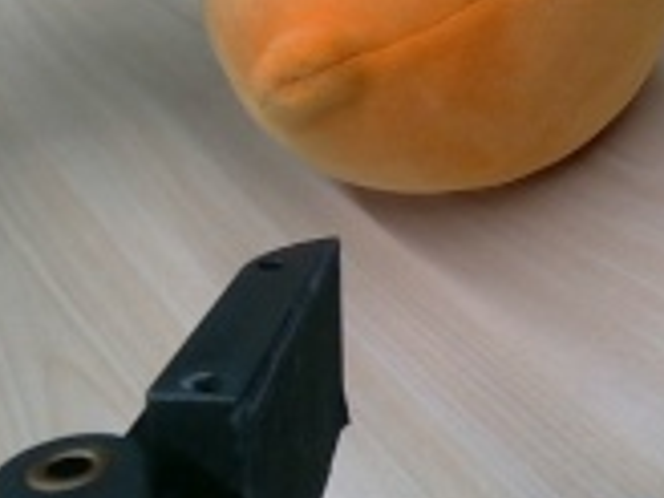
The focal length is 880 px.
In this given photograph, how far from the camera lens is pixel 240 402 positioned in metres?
0.071

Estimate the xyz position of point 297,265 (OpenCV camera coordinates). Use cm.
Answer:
(-0.3, 0.2, 9.8)

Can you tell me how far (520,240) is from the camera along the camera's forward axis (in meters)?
0.235

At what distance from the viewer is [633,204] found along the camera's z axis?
0.743 ft

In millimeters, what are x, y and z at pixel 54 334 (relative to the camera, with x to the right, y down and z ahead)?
(-84, 26, 292)

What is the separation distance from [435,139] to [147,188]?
0.147 m

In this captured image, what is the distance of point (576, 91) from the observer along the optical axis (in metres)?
0.208

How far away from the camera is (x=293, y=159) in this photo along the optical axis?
303 mm

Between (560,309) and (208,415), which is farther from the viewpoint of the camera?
(560,309)

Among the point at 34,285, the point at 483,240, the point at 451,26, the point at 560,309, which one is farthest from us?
the point at 34,285

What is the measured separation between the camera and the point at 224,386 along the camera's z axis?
73mm

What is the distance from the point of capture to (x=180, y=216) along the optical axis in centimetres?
30.6

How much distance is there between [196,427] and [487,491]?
134 mm

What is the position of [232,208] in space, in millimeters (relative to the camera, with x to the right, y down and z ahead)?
(-31, -13, 298)

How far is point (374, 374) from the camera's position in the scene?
0.226 meters

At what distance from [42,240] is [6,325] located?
0.038 metres

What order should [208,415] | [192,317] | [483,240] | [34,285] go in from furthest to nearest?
1. [34,285]
2. [192,317]
3. [483,240]
4. [208,415]

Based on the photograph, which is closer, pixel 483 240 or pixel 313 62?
pixel 313 62

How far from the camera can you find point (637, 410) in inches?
7.36

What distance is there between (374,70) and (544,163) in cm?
5.9

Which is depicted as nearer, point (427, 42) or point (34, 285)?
point (427, 42)

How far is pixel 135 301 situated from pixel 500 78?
0.468 ft

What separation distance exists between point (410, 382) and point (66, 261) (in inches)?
5.81
